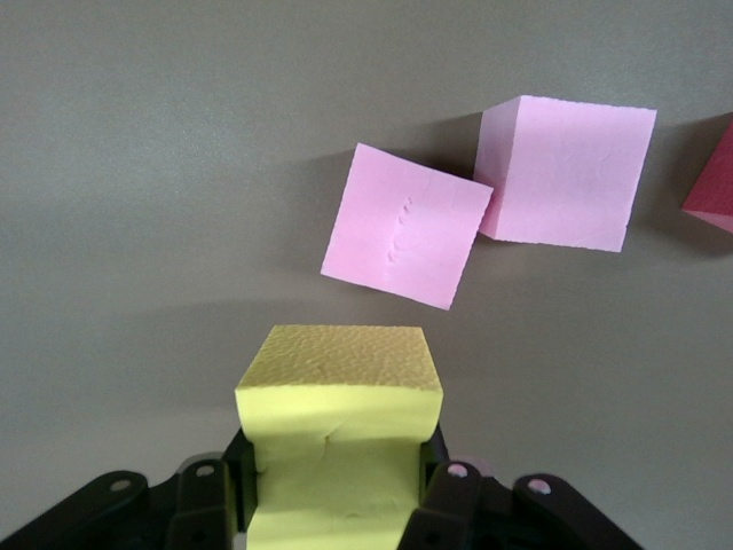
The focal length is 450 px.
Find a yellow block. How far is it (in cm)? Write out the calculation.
Pixel: (339, 401)
Edge pixels: (247, 437), (428, 437)
Span in the image = 428 - 247 = 181 px
Actual span ≈ 5.5 cm
Distance from the camera = focal length · actual span / span in the image = 450 · 5.5 / 181 = 13.7 cm
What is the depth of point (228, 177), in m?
0.25
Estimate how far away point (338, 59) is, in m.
0.23
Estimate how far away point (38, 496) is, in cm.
30.3
